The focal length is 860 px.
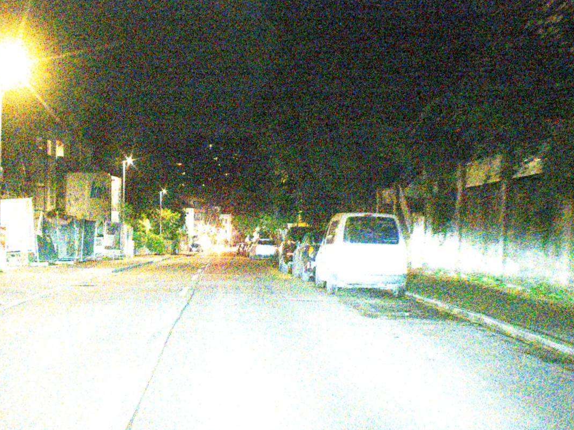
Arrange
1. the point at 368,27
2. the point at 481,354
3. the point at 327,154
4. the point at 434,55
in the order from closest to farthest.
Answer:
1. the point at 481,354
2. the point at 368,27
3. the point at 434,55
4. the point at 327,154

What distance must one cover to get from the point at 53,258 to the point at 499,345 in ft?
79.6

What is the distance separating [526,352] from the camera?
10380mm

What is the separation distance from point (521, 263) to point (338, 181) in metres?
20.3

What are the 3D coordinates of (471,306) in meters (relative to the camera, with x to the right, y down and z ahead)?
(3.21, 1.53, 15.25)

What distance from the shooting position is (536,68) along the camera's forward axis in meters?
16.5

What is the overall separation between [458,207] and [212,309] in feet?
38.2

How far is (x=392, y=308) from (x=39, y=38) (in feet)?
128

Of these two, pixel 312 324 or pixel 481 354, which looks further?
pixel 312 324

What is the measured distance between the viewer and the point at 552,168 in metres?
17.1

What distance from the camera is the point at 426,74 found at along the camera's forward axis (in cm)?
2607

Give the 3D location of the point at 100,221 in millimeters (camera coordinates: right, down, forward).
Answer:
(-10696, 373, 49103)

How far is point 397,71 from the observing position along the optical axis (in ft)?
86.5

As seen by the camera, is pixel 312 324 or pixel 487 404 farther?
pixel 312 324

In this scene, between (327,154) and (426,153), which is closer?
(426,153)

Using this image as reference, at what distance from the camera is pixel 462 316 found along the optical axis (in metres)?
14.6

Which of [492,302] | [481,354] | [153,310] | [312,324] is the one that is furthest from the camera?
[492,302]

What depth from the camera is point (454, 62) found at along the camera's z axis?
23.2 meters

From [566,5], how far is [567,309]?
195 inches

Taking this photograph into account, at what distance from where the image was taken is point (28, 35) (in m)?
47.3

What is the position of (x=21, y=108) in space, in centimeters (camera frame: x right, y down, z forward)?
(-1330, -510, 4274)

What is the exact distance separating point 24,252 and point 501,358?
915 inches

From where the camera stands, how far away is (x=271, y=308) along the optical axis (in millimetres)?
15111
